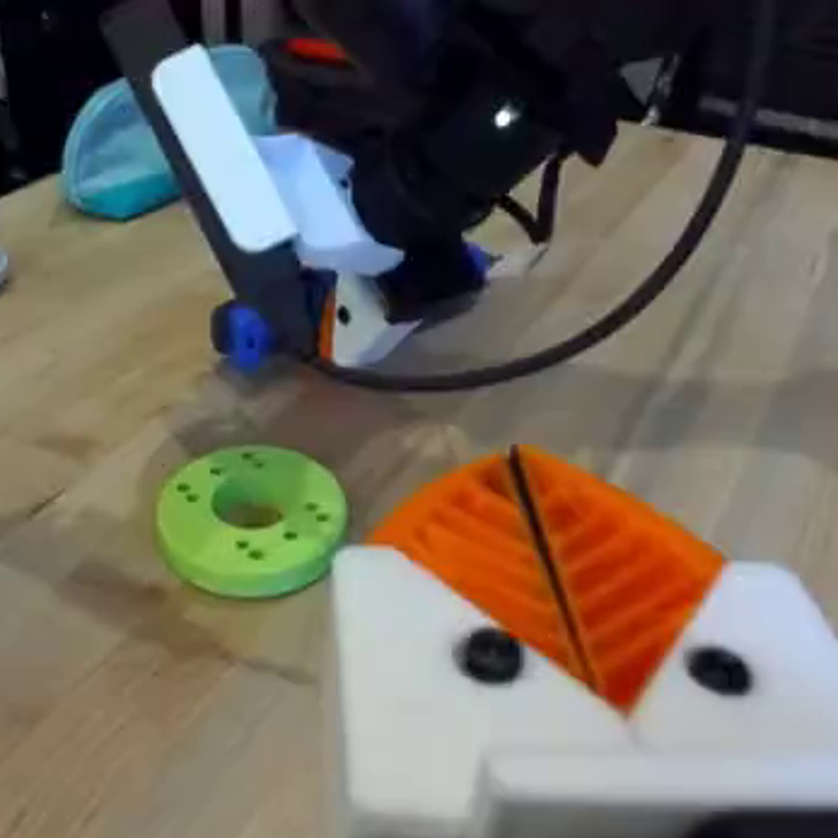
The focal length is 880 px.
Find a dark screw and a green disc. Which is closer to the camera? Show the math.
Dark screw: at (486, 650), depth ≈ 11.4 cm
Green disc: at (252, 503), depth ≈ 42.6 cm
Compare the depths: 11.4 < 42.6
Answer: dark screw
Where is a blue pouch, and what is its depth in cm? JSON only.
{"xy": [117, 177], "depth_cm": 68.9}
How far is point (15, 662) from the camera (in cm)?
36.1
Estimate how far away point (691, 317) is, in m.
0.581
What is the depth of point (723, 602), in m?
0.125
